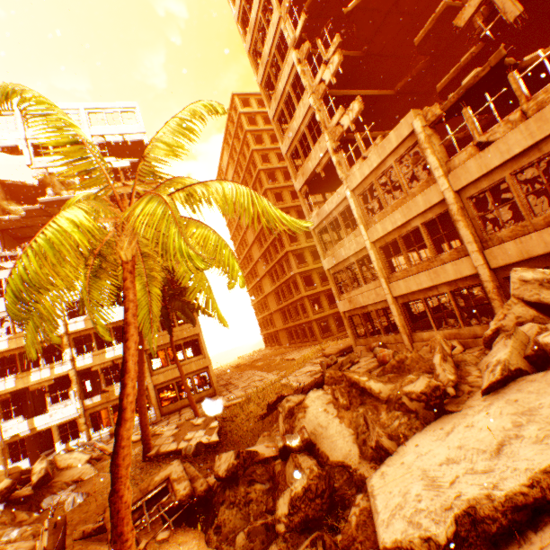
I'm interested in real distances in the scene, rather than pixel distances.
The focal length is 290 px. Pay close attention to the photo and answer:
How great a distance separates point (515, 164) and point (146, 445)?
1800 centimetres

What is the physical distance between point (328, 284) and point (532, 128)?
1198 inches

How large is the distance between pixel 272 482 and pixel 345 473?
183 centimetres

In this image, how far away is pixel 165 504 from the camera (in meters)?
8.79

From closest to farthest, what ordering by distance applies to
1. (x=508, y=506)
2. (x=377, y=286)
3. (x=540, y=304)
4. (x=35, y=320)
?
(x=508, y=506) → (x=35, y=320) → (x=540, y=304) → (x=377, y=286)

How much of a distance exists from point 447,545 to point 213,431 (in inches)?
467

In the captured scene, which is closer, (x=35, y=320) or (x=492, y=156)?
(x=35, y=320)

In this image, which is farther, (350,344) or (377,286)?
(350,344)

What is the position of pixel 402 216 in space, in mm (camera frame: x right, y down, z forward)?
(5665, -2611, 12694)

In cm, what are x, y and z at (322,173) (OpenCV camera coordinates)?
(294, -622, 1773)

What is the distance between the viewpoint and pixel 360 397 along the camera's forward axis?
7.87 metres

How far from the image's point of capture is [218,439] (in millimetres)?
12432

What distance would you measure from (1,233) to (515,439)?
127 feet

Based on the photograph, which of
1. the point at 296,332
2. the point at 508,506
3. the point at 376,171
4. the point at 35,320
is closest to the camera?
the point at 508,506

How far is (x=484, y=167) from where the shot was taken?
363 inches

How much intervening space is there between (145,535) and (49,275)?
6.87 meters

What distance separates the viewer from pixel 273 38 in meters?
18.8

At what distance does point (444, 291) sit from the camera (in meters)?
11.8

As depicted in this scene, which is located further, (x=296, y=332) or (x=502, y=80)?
(x=296, y=332)

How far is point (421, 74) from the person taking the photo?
17.8 m

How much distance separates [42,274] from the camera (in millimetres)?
3998

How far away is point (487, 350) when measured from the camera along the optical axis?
7.86 metres

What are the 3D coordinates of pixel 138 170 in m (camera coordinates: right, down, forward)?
(-2.56, -1.97, 5.50)
